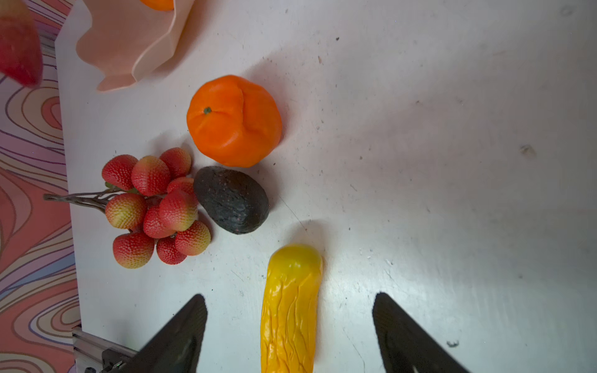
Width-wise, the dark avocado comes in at 0.049 metres.
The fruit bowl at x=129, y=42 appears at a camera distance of 0.315 metres.
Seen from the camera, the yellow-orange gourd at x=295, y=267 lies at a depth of 0.167 metres.
